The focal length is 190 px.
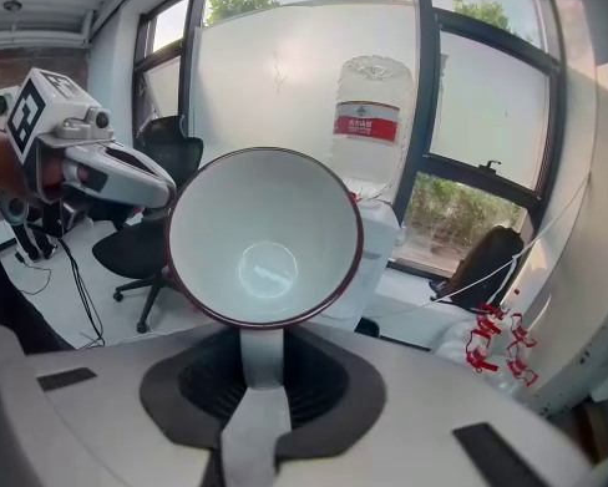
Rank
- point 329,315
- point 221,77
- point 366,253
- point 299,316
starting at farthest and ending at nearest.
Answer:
point 221,77 → point 329,315 → point 366,253 → point 299,316

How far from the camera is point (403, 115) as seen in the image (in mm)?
463

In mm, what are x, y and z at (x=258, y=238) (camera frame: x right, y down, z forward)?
(-25, -3, 100)

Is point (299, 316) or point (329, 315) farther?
point (329, 315)

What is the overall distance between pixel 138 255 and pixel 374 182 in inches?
43.17

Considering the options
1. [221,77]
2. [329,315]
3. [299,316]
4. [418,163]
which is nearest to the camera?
[299,316]

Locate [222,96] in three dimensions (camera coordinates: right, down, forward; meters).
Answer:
(-0.598, -1.137, 1.104)

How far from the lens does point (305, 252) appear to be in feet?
0.331

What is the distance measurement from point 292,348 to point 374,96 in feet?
2.021

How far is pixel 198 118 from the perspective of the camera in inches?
48.29

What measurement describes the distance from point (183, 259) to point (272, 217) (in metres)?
0.050

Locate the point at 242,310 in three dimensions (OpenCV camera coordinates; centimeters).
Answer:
(-2.8, 3.2, 8.3)

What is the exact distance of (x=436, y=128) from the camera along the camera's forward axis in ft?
2.686

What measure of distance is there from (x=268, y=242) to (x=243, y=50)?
5.413 feet

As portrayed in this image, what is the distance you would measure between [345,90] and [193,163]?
0.884m

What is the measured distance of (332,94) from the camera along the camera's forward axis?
0.948 m

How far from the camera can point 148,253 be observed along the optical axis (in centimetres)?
76.1

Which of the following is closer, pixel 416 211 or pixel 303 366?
pixel 303 366

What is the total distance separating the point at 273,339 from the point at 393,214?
663 mm

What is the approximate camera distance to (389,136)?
48.1 cm

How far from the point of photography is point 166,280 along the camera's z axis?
1.046m

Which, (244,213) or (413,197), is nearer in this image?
(244,213)

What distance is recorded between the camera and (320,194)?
0.096 meters
